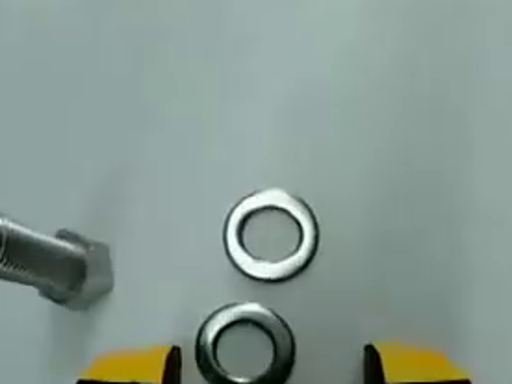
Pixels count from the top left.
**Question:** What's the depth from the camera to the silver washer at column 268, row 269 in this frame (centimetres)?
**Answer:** 14.4 centimetres

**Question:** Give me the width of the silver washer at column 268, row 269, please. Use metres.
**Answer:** 0.036 metres

